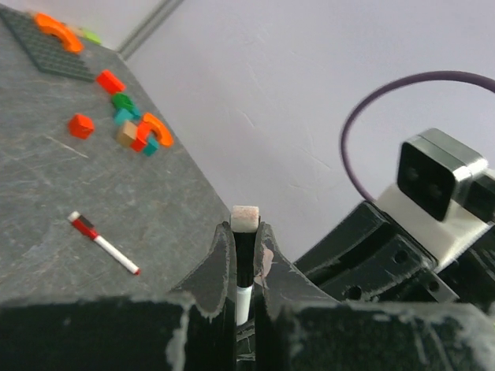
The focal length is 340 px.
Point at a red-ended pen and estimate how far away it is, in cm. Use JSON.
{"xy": [102, 243], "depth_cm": 43.1}
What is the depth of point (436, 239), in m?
0.198
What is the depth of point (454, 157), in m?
0.184
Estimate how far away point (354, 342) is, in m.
0.031
